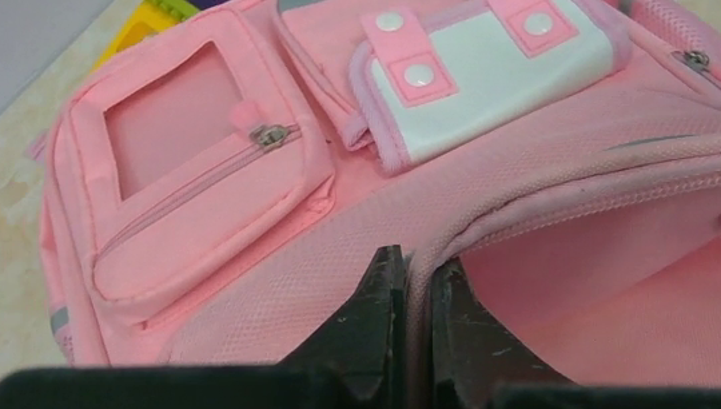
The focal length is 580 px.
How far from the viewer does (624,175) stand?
11.2cm

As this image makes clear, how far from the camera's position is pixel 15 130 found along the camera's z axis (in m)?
0.516

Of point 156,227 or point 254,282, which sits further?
point 156,227

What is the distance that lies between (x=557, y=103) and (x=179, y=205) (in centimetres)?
16.2

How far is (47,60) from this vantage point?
1.770 feet

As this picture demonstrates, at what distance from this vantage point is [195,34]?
1.049 feet

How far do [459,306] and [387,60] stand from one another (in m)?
0.170

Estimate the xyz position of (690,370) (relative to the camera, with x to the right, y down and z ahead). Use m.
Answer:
(0.100, 0.050, 0.165)

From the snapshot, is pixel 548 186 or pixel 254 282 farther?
pixel 254 282

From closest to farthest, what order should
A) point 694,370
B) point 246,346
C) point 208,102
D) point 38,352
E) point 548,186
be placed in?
point 548,186 < point 694,370 < point 246,346 < point 208,102 < point 38,352

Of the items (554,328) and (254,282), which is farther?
(254,282)

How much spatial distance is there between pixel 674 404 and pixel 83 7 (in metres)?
0.605

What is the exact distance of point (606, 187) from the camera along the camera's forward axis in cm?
11.2

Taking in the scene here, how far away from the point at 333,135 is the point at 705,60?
0.519ft

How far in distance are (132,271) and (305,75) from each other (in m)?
0.114

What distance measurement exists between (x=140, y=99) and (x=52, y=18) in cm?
28.2

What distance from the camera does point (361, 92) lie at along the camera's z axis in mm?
247

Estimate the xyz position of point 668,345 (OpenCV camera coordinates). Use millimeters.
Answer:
(94, 43, 168)

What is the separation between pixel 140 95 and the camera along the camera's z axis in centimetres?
31.7

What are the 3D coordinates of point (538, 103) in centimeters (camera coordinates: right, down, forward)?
(7.3, -4.1, 22.9)

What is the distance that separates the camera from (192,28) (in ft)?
1.060

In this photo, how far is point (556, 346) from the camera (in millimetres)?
176

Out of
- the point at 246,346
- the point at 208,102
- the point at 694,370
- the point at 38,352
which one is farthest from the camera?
the point at 38,352
